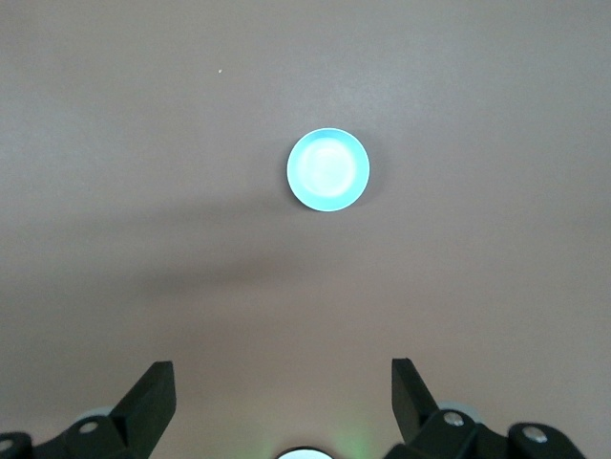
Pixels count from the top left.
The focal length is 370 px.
1. alignment move for the blue bowl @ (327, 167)? I need it in m. Answer in JSON. Use signs: + is right and down.
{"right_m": 0.045, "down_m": -0.109}
2. Would the blue bowl remain out ahead of the end effector after it moves 0.2 m forward? Answer in JSON.
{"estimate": true}
